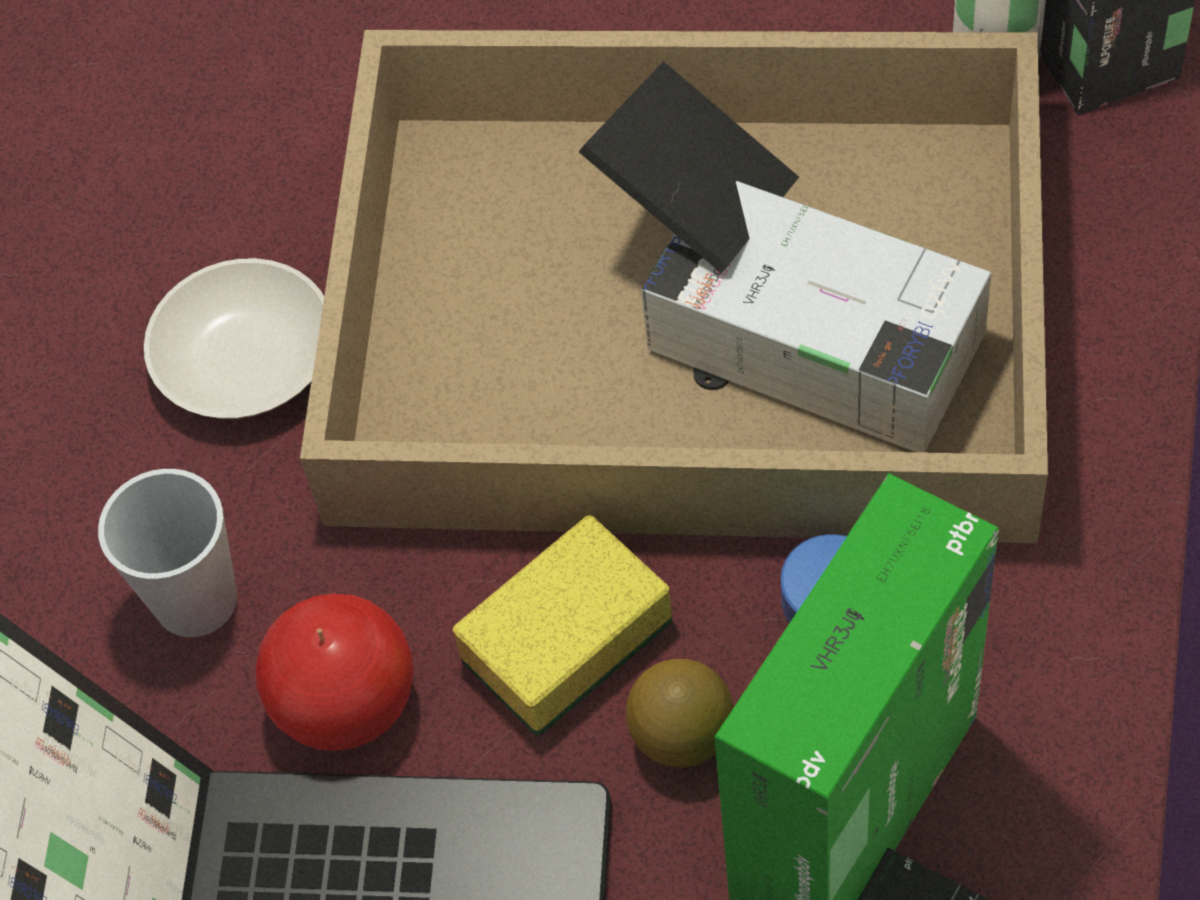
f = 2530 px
How far off is the cup @ column 168, row 539 from whoever took this picture? Roughly is fine. -> 140 centimeters
Can you tell how far the tile @ column 686, row 163 is from the camera? Roughly is fine. -> 144 centimeters
distance camera the sponge @ column 563, row 624
Roughly is fine. -> 135 centimeters
Using depth, how far is the sponge @ column 563, row 624 from point column 505, row 466? Roughly is fine. -> 9 centimeters
